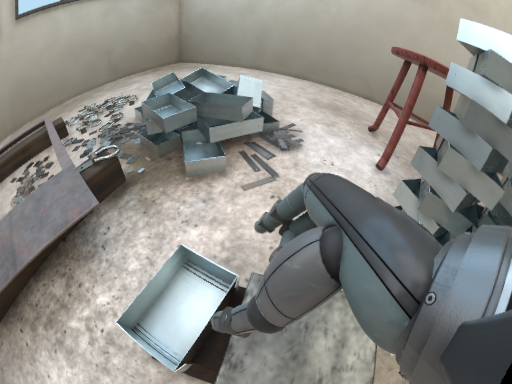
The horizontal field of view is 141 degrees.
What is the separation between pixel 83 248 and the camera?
338 mm

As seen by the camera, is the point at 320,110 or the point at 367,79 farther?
the point at 367,79

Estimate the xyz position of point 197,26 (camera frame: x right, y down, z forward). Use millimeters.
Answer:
(-650, -1838, 1743)

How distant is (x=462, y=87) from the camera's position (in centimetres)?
18.8

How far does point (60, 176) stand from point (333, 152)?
0.81m

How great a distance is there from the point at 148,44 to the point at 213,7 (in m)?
0.81

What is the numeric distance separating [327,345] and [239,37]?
87.83 inches

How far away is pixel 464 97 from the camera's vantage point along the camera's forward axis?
0.21m

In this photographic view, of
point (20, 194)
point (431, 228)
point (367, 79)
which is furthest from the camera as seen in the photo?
point (367, 79)

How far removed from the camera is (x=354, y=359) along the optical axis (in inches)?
6.09

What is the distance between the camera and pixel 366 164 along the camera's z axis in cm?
65.9

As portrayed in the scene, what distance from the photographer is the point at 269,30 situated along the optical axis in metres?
1.47

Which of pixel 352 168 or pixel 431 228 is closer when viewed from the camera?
pixel 431 228

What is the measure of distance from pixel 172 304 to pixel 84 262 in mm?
260

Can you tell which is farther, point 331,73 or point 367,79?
point 331,73

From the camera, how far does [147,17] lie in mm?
1451

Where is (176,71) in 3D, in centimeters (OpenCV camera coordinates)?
(-76.5, -116.0, 167.7)

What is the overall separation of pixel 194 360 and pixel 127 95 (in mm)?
1415

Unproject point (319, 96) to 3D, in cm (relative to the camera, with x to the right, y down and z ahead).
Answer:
(42.0, -63.2, 123.8)

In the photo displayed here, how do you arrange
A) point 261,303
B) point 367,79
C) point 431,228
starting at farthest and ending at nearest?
point 367,79, point 431,228, point 261,303

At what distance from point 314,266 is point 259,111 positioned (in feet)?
2.57

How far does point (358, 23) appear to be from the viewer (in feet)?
3.54

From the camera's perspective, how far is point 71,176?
32.7cm
